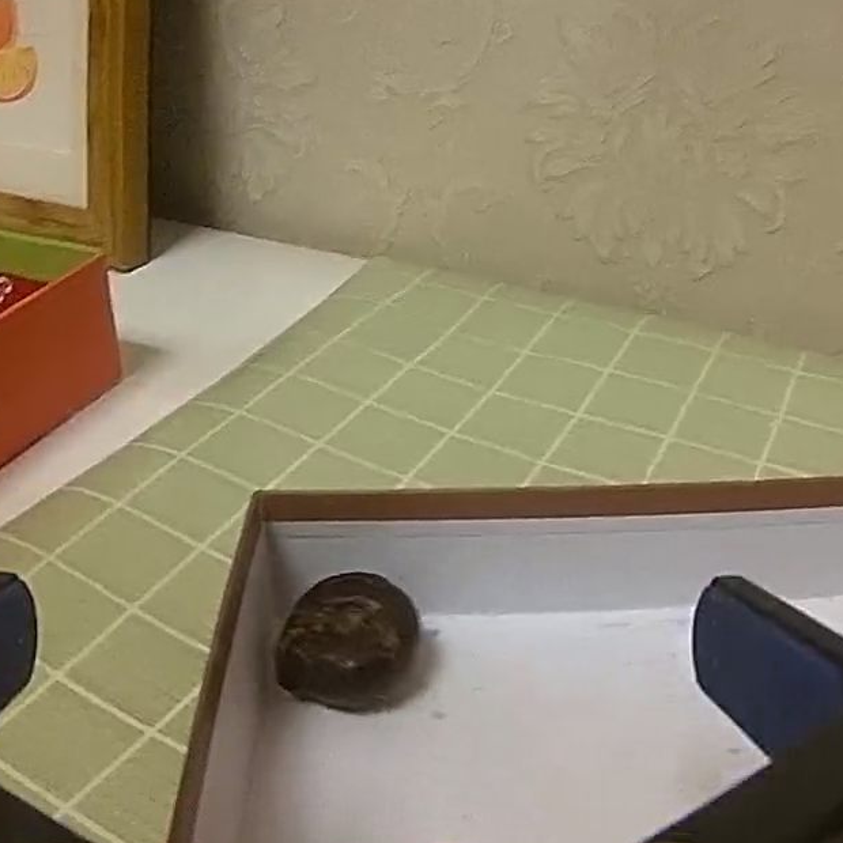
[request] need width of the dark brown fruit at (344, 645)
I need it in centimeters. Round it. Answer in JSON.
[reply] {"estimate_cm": 4}
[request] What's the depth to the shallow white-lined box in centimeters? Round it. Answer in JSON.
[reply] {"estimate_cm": 25}
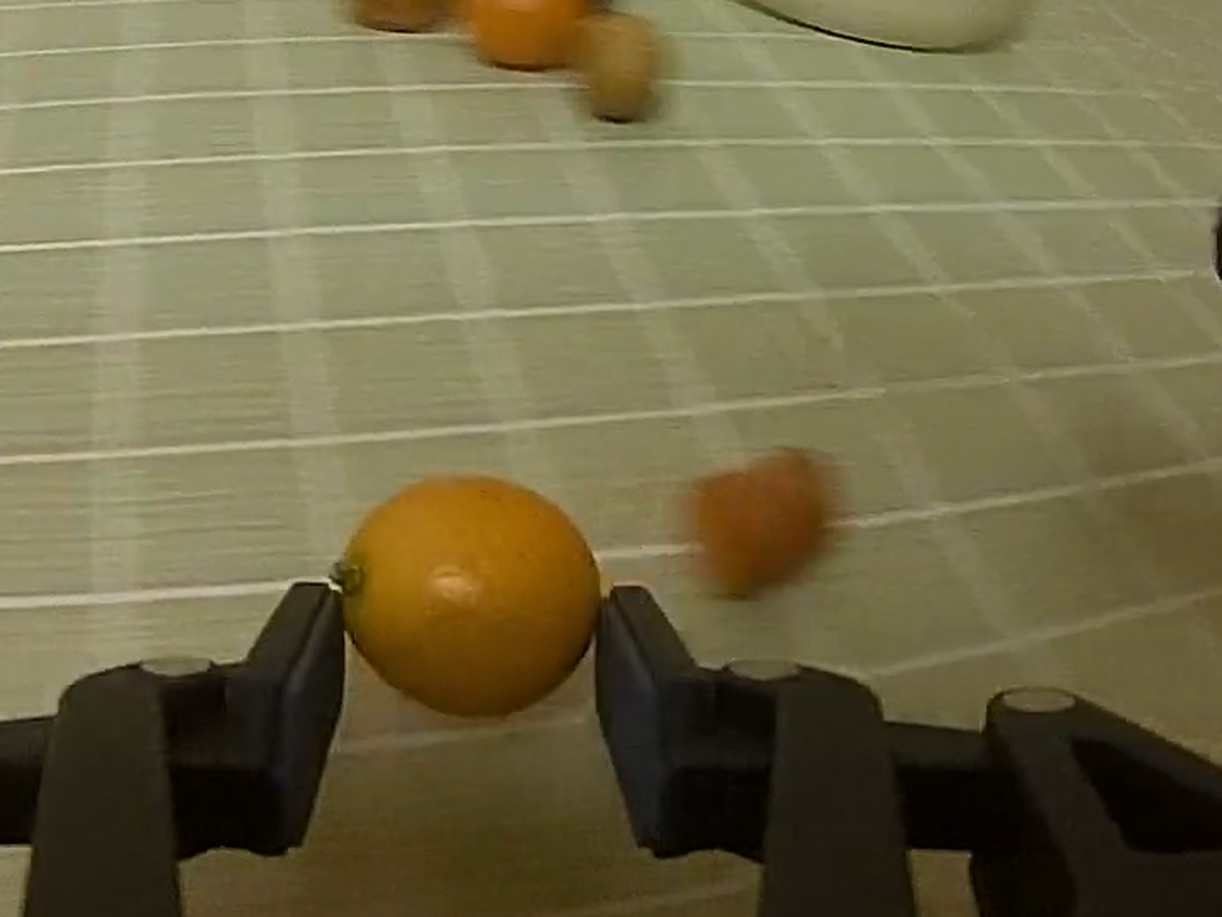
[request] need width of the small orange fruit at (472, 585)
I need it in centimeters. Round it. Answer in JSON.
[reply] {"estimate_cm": 3}
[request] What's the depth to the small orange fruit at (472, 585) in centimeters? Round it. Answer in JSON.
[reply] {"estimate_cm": 14}
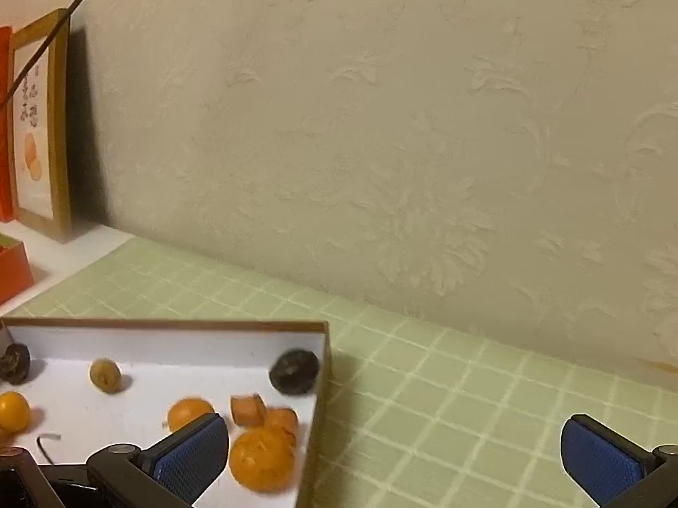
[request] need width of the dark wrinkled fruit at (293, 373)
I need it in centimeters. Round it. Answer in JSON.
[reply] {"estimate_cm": 3}
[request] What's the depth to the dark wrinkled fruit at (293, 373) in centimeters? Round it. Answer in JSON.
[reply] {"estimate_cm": 36}
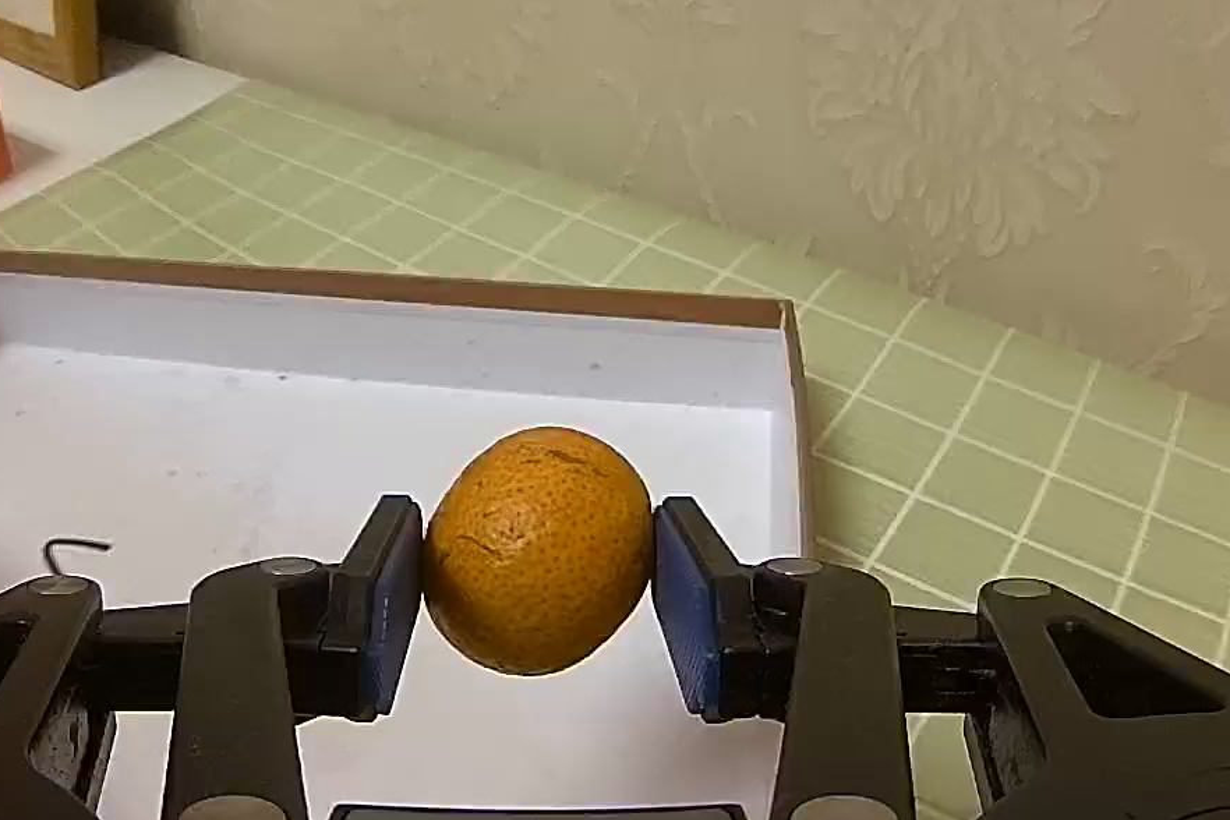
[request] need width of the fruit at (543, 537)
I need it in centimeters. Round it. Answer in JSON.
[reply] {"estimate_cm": 3}
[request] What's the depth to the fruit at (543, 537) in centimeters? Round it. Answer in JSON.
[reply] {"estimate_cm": 12}
